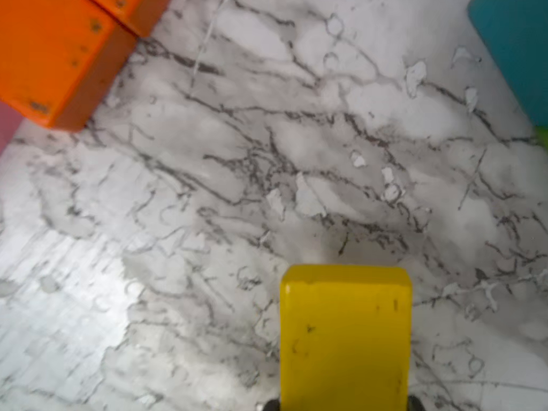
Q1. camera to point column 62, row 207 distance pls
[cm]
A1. It's roughly 11.1 centimetres from the lens.

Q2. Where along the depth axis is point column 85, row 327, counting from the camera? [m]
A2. I'd say 0.114 metres.

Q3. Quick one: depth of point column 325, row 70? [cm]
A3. Maybe 10.2 centimetres.

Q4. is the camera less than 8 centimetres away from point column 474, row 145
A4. No.

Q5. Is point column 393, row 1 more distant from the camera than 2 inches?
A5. Yes.

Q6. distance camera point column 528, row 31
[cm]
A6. Depth: 7.9 centimetres.

